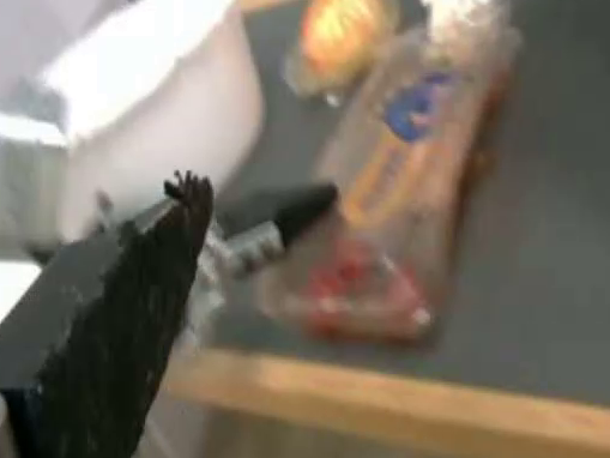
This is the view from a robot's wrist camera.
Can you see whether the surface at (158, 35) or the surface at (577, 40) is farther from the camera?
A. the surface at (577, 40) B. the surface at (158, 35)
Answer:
B.
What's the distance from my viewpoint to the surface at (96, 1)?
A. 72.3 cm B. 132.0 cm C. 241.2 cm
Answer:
B.
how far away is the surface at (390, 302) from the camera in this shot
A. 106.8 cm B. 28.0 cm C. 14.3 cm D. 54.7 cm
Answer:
B.
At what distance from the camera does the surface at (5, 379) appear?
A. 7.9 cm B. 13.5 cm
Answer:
A.
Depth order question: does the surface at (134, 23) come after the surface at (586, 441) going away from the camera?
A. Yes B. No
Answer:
A.
